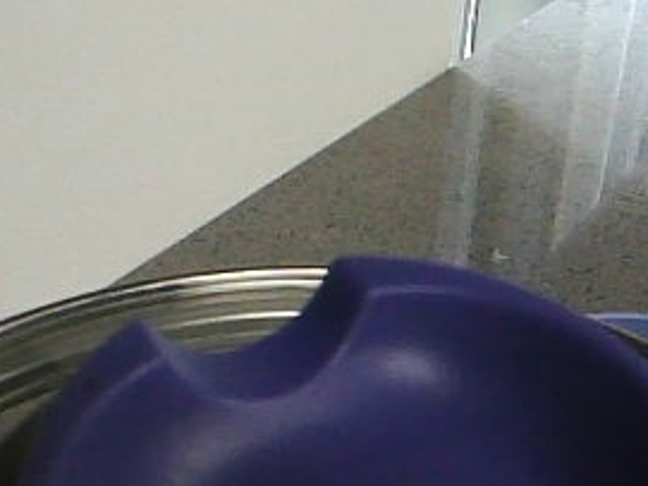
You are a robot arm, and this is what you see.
Can you tell how far the surface at column 225, row 149 is from the camera?
1. 1095 mm 2. 568 mm
2. 568 mm

Who is nearer to the camera, the surface at column 159, row 116 or the surface at column 364, row 386?
1. the surface at column 159, row 116 2. the surface at column 364, row 386
2. the surface at column 364, row 386

Distance of the surface at column 598, row 80 from the lens?
1. 349 mm 2. 162 mm 3. 750 mm 4. 1612 mm
3. 750 mm

